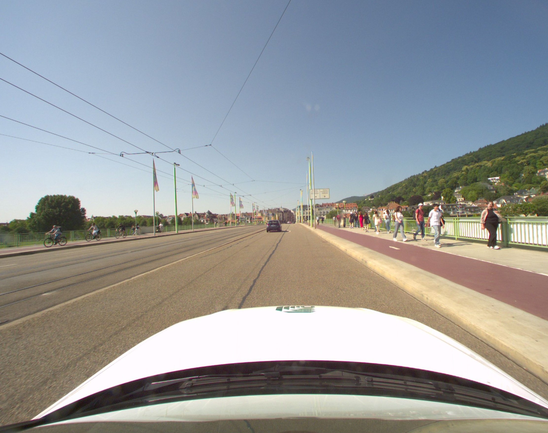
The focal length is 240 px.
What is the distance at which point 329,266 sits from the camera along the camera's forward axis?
7.29 m

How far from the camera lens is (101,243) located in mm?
22827

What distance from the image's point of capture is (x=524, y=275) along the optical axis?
172 inches

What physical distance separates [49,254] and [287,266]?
16.0m

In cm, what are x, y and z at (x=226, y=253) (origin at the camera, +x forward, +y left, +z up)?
(1079, 206, -161)

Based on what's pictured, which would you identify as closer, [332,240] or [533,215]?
[533,215]

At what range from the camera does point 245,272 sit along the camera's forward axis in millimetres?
6880

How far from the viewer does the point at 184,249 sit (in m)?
13.0

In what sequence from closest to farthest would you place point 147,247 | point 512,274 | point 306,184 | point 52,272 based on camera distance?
1. point 512,274
2. point 52,272
3. point 147,247
4. point 306,184

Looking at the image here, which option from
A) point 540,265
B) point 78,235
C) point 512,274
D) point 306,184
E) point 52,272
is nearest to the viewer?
point 512,274

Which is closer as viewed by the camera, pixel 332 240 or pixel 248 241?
pixel 332 240

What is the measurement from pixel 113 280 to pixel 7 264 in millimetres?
9138

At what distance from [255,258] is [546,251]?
9.07 meters

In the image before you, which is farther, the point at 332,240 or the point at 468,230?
the point at 332,240

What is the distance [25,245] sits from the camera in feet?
71.6

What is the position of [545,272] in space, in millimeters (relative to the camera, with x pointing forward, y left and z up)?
(4435, -5530, -1127)

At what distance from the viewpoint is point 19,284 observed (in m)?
6.71

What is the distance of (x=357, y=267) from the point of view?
22.6 feet

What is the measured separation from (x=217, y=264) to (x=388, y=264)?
210 inches

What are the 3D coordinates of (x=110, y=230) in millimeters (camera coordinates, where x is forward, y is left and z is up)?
(31236, 20082, -1738)

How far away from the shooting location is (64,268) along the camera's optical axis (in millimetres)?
8637

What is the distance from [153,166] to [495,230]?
34.5m

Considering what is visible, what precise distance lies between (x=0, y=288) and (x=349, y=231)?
61.8ft
